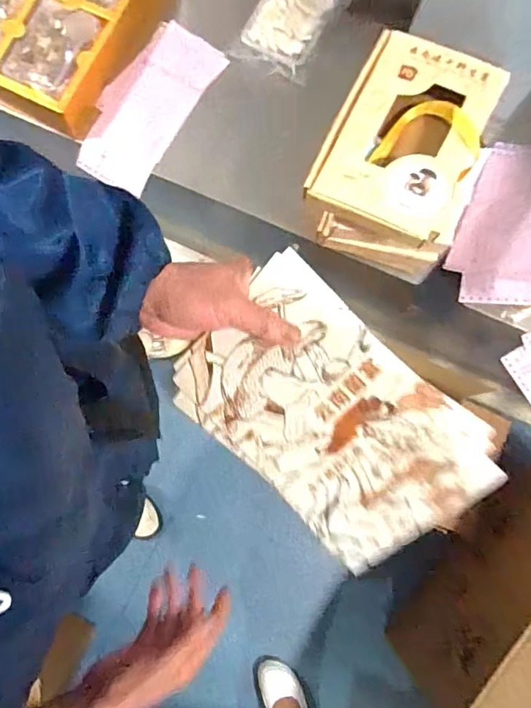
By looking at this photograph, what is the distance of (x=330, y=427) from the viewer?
1.245 feet

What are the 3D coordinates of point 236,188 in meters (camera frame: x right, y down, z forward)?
(-0.066, -0.289, 0.945)

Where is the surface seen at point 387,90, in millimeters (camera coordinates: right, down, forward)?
(153, -355, 774)

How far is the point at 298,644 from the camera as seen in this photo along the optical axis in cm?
113.6

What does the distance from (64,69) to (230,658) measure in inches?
48.77

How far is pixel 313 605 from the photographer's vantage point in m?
1.154

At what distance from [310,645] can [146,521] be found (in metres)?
0.463

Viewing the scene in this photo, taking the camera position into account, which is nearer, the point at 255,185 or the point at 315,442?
the point at 315,442

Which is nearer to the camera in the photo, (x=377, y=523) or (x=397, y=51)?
(x=377, y=523)

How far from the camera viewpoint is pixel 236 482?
1216 mm

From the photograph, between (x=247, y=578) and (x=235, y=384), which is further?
(x=247, y=578)

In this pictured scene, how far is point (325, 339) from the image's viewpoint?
36.9 cm

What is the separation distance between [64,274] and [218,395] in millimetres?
146

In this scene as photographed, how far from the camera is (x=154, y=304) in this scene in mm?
354

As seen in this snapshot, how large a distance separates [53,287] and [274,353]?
0.533 feet

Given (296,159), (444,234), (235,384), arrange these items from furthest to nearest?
(296,159) → (444,234) → (235,384)

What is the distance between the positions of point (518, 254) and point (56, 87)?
2.626 feet

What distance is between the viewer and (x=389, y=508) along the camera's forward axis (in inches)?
14.92

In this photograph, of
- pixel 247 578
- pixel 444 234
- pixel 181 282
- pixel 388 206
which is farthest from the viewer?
pixel 247 578

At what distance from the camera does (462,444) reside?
36.3 centimetres

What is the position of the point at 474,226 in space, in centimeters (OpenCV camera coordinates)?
(33.6, -20.7, 95.7)

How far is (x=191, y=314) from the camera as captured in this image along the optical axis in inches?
14.07

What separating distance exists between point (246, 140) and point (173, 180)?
14.7 cm
